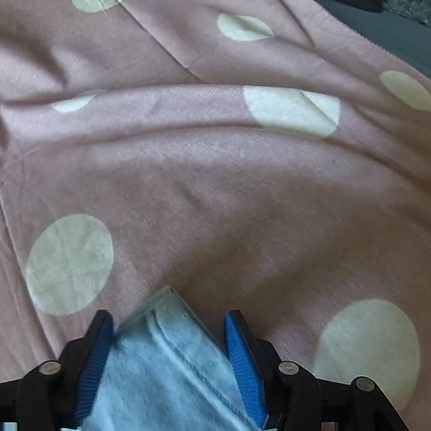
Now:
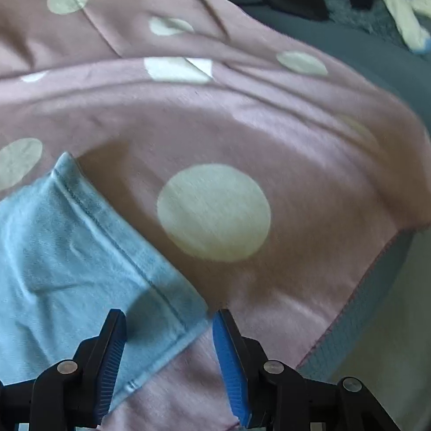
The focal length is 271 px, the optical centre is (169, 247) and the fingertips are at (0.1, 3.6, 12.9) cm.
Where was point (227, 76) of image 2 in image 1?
[362, 130]
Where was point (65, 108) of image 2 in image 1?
[131, 161]
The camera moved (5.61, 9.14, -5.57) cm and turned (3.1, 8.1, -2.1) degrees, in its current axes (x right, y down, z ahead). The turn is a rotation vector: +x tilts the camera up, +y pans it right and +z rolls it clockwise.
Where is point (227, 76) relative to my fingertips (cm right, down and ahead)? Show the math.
Match in image 1: (362, 130)
Lens distortion: too large to triangulate
Estimated depth ≈ 20.7 cm
Right of the camera ≈ 5.3 cm
Down from the camera ≈ -15.5 cm
Offset = (right, down, depth) - fingertips = (5.3, -15.5, 20.7) - (0.1, 3.6, 12.9) = (5.2, -19.1, 7.8) cm
Would the fingertips close on that exact spot? no
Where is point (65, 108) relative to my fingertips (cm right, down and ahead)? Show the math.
Match in image 1: (131, 161)
Lens distortion: too large to triangulate
Estimated depth ≈ 23.9 cm
Right of the camera ≈ -10.7 cm
Down from the camera ≈ -14.4 cm
Offset = (right, down, depth) - fingertips = (-10.7, -14.4, 23.9) - (0.1, 3.6, 12.9) = (-10.8, -18.0, 11.0) cm
Would the fingertips close on that exact spot? no
